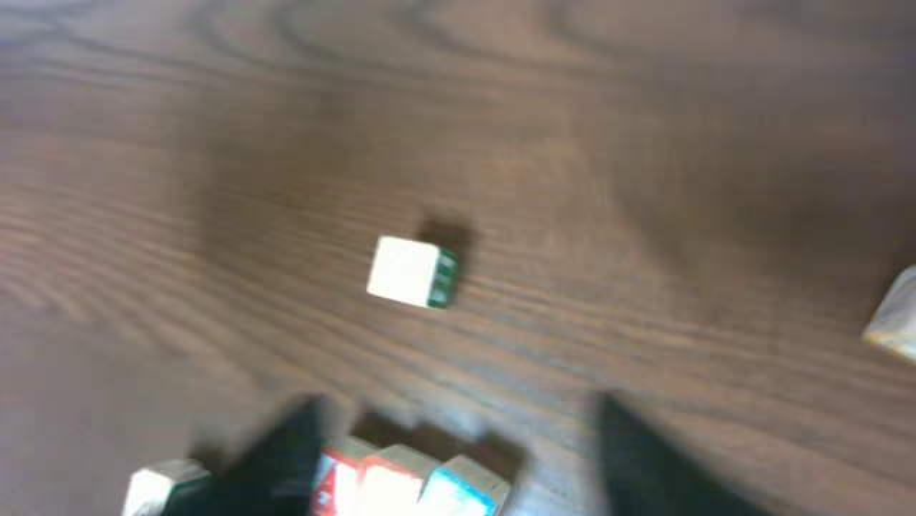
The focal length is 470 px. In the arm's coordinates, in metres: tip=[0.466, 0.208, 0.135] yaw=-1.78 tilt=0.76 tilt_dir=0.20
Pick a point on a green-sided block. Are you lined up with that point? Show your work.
Green-sided block: at (415, 267)
Spot straight below the gripper: (556, 398)
Error right in the picture ≈ -0.059 m
Error up in the picture ≈ 0.061 m
Picture right, in the arm's axes = (cos(yaw), sin(yaw)) = (cos(-1.78), sin(-1.78)) = (-0.208, -0.978)
Picture up, in the arm's axes = (-sin(yaw), cos(yaw)) = (0.978, -0.208)
Move = error right * picture right + error up * picture up = -0.059 * (-0.208, -0.978) + 0.061 * (0.978, -0.208) = (0.072, 0.045) m
Goal = tip + move = (0.466, 0.208) + (0.072, 0.045) = (0.538, 0.253) m
Length of the move = sqrt(0.072^2 + 0.045^2) = 0.085 m
Lined up (within 0.02 m)? 0.085 >= 0.02, so no
